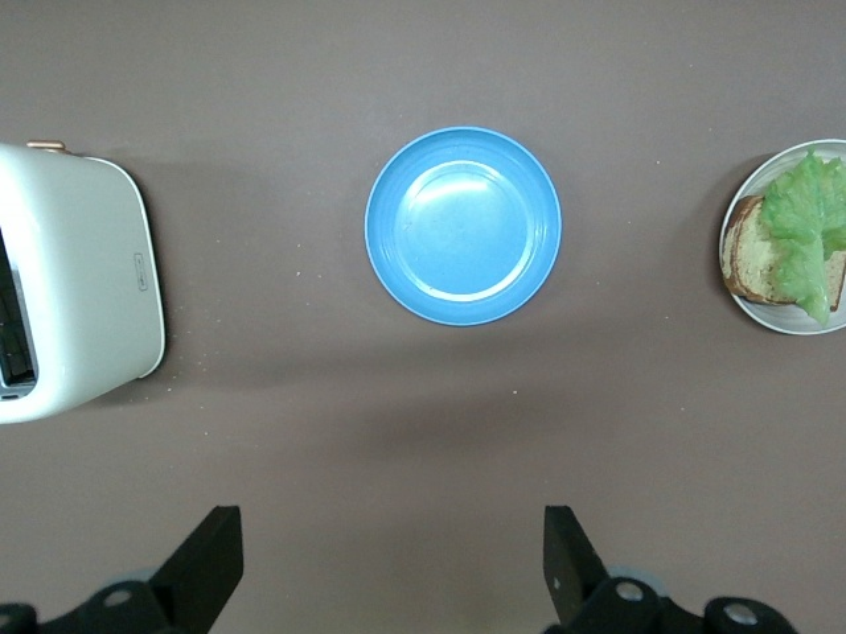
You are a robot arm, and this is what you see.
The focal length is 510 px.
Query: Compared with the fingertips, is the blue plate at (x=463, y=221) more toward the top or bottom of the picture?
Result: Top
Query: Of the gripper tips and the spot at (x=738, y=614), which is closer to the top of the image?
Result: The gripper tips
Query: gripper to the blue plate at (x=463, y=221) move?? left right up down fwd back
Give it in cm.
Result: 4.7 cm right, 13.5 cm up, 38.0 cm forward
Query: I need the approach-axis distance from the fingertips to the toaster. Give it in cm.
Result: 25.8 cm
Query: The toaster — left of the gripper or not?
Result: Yes
